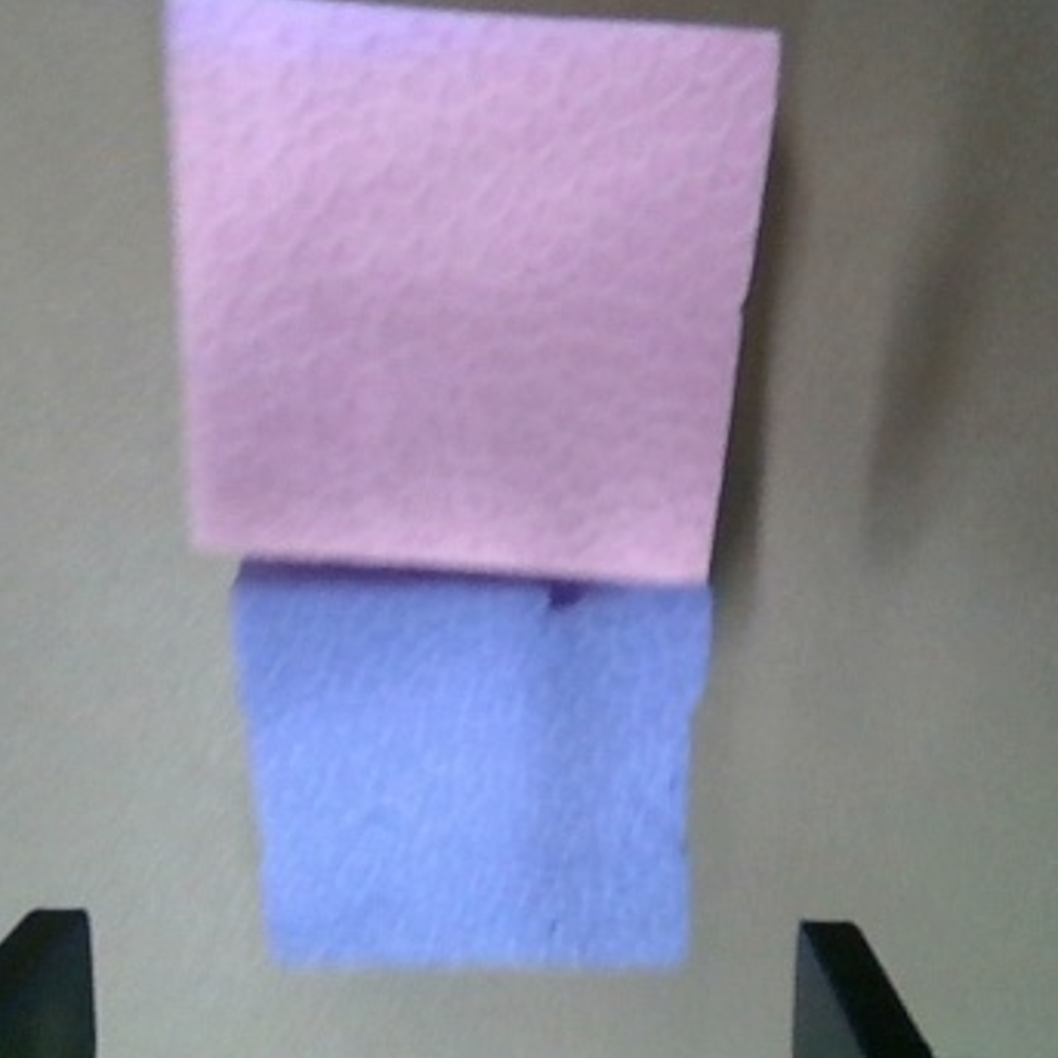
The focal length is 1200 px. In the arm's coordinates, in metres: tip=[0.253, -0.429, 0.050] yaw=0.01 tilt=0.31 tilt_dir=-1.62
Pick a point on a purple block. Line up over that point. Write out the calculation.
Purple block: pixel (476, 766)
Spot straight below the gripper: (452, 929)
Offset right in the image ≈ 0.004 m
Offset up in the image ≈ 0.029 m
Image right, in the arm's axes = (cos(yaw), sin(yaw)) = (cos(0.01), sin(0.01)) = (1.000, 0.010)
Image up, in the arm's axes = (-sin(yaw), cos(yaw)) = (-0.010, 1.000)
Move = offset right · image right + offset up · image up = 0.004 · (1.000, 0.010) + 0.029 · (-0.010, 1.000) = (0.004, 0.029) m
Target = tip + move = (0.253, -0.429) + (0.004, 0.029) = (0.257, -0.400) m
Length of the move = √(0.004² + 0.029²) = 0.029 m
Lined up already (within 0.02 m)? 0.029 ≥ 0.02, so no
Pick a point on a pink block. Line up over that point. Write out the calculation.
Pink block: pixel (467, 288)
Spot straight below the gripper: (452, 929)
Offset right in the image ≈ 0.006 m
Offset up in the image ≈ 0.096 m
Image right, in the arm's axes = (cos(yaw), sin(yaw)) = (cos(0.01), sin(0.01)) = (1.000, 0.010)
Image up, in the arm's axes = (-sin(yaw), cos(yaw)) = (-0.010, 1.000)
Move = offset right · image right + offset up · image up = 0.006 · (1.000, 0.010) + 0.096 · (-0.010, 1.000) = (0.005, 0.096) m
Target = tip + move = (0.253, -0.429) + (0.005, 0.096) = (0.258, -0.333) m
Length of the move = √(0.005² + 0.096²) = 0.096 m
Lined up already (within 0.02 m)? 0.096 ≥ 0.02, so no
